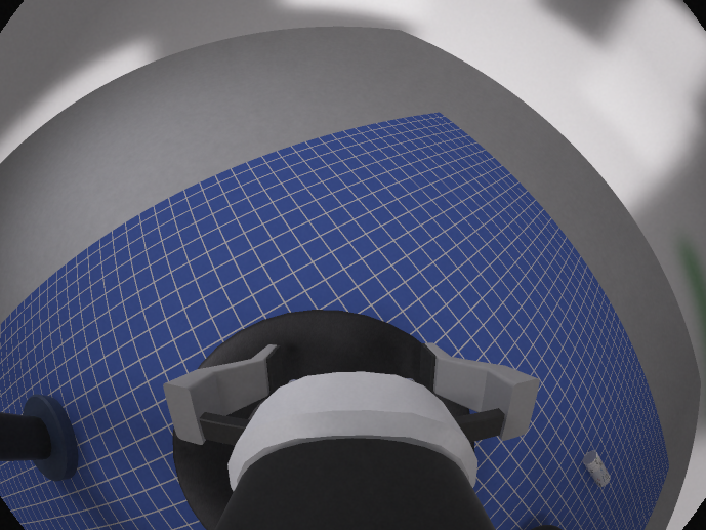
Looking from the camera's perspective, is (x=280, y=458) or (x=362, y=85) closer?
(x=280, y=458)

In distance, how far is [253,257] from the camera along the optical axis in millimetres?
227

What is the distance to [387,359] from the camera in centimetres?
19.2

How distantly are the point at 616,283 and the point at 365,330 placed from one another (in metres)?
2.537

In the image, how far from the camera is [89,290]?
0.175 m

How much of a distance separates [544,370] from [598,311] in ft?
0.597

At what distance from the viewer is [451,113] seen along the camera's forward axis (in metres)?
1.959

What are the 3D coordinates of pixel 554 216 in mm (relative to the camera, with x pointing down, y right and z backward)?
(-366, 1536, -1566)

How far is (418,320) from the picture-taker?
225 mm

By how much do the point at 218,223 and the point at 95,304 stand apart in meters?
0.162

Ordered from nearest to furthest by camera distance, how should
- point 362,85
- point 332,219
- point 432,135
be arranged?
1. point 332,219
2. point 432,135
3. point 362,85

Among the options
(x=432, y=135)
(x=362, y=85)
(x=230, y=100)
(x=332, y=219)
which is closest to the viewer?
(x=332, y=219)

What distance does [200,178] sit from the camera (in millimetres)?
1172

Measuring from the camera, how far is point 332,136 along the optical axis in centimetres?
32.6

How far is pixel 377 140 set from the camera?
0.337 metres

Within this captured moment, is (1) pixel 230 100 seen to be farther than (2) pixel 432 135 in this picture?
Yes

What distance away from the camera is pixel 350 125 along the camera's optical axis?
1.564 m

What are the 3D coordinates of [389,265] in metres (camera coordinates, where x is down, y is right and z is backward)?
(0.000, 0.035, -0.247)

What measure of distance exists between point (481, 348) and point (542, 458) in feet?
0.509

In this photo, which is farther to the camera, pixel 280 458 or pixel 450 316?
pixel 450 316

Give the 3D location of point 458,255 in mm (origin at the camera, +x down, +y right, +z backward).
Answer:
(-10, 113, -267)

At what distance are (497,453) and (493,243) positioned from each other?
0.764 ft

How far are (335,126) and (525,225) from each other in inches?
59.76
